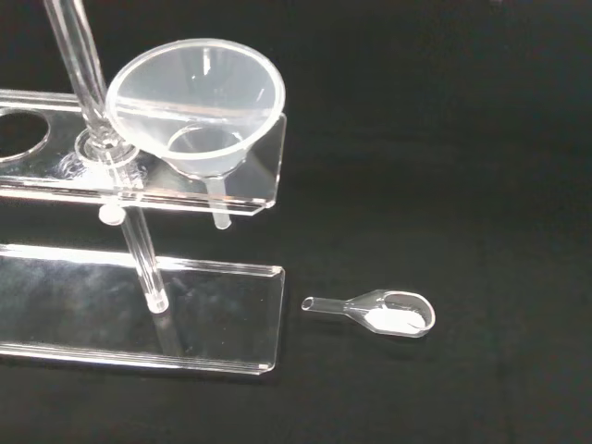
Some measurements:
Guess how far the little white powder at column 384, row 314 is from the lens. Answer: around 18.0 inches
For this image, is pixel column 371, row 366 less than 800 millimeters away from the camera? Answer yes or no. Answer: yes
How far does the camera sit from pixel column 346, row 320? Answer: around 18.2 inches
